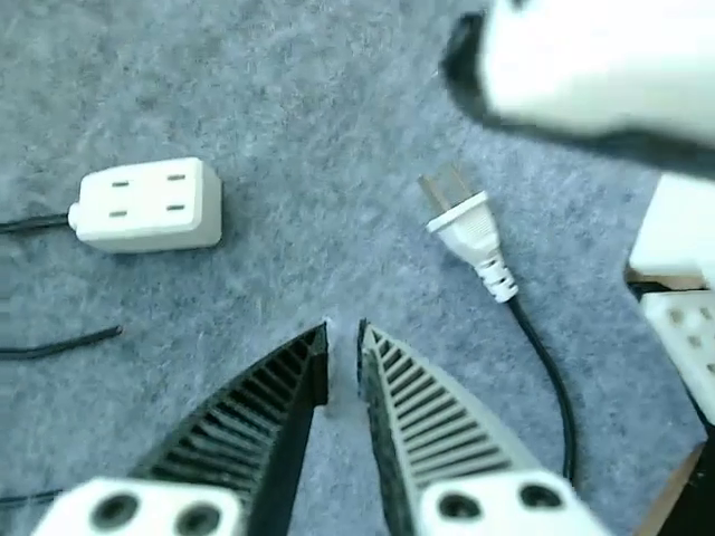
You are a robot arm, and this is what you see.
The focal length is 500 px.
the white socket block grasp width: 3cm
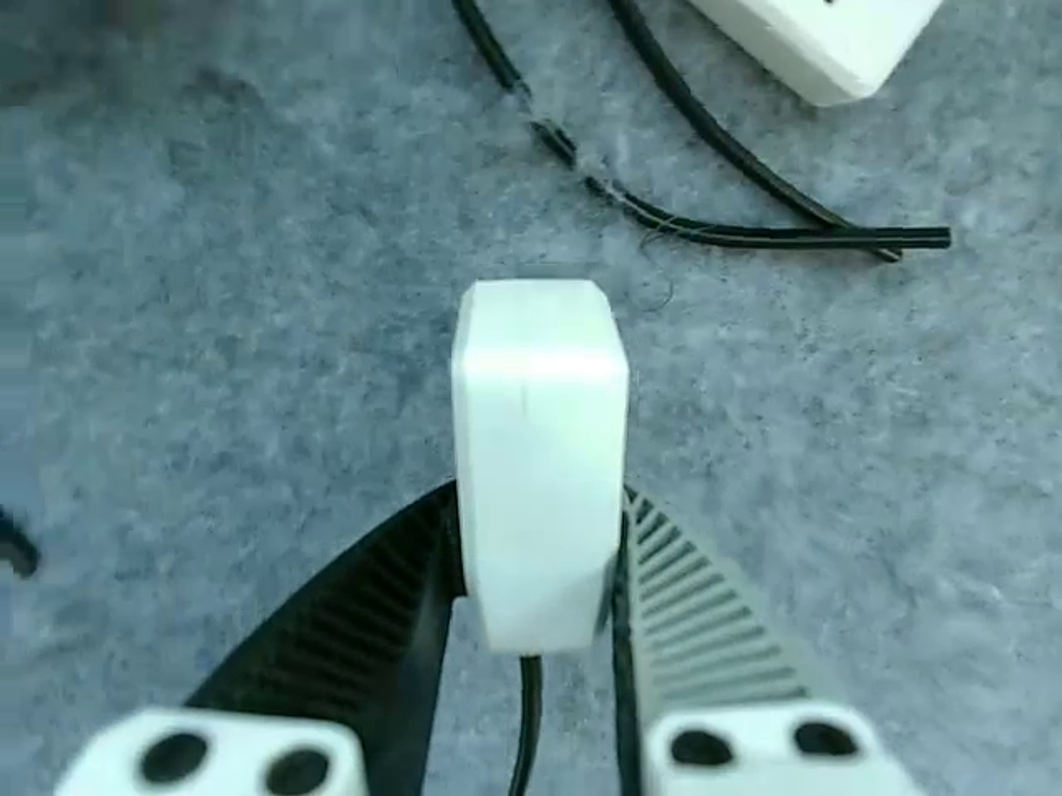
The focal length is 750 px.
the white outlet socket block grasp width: 2cm
